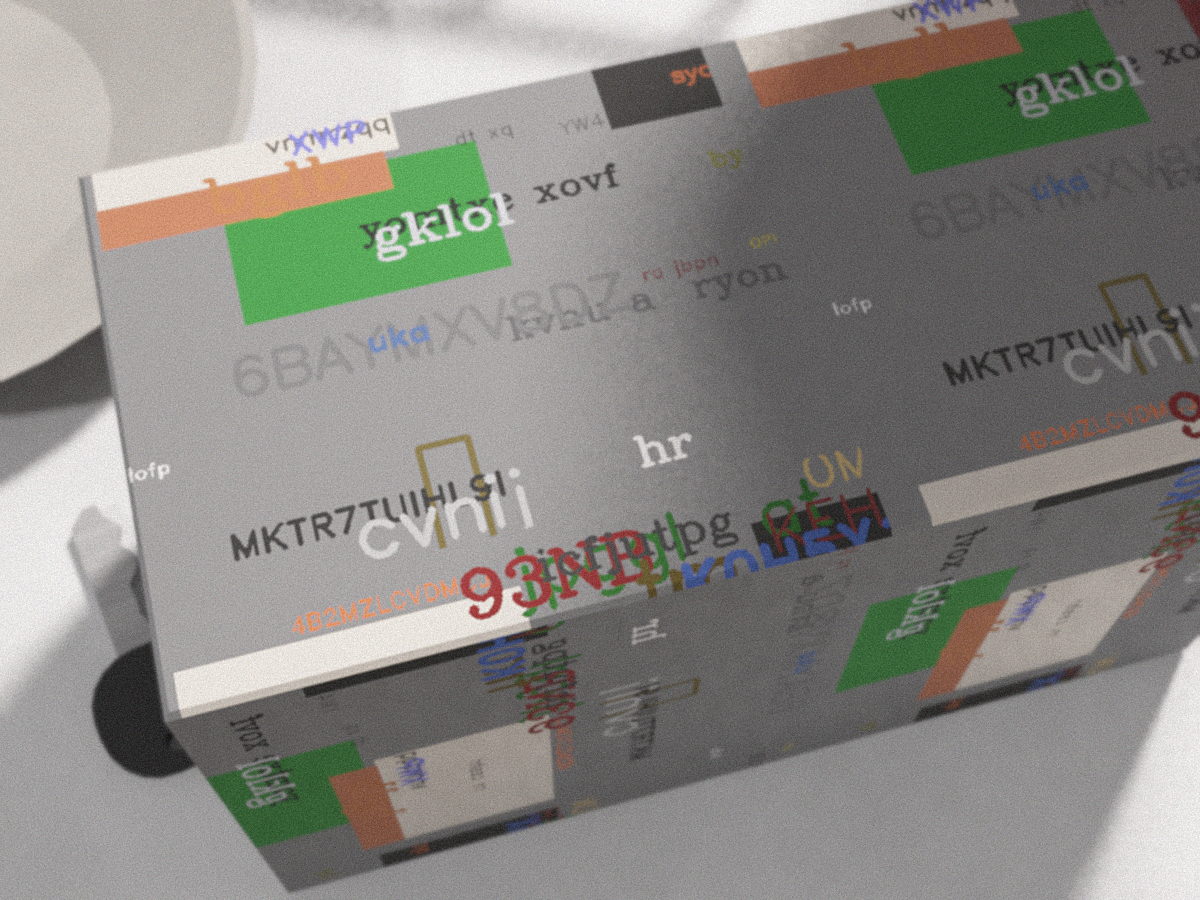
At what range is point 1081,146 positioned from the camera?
0.227 m

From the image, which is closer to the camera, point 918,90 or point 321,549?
point 321,549

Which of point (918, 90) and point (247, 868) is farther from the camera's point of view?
point (247, 868)

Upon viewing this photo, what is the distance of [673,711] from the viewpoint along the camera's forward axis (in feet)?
0.780

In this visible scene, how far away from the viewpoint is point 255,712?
0.635 ft

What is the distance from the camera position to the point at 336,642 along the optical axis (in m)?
0.192

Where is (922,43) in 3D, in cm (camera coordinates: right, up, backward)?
(4.7, 5.9, -23.6)

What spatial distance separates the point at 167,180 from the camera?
0.224 meters

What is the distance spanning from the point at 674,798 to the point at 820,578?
0.083 m

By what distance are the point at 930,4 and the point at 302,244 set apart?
0.099m

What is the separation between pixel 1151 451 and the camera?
0.673 feet

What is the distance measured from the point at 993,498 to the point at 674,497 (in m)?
0.040

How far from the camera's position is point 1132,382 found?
0.688 feet

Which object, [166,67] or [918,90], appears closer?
[918,90]

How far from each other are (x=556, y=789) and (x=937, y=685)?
64 mm

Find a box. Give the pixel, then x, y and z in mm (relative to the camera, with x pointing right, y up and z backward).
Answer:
(660, 415), at (8, 4, -207)

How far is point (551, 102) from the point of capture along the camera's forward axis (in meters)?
0.230

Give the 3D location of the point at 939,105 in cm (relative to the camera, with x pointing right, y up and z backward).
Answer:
(4.8, 4.9, -23.1)
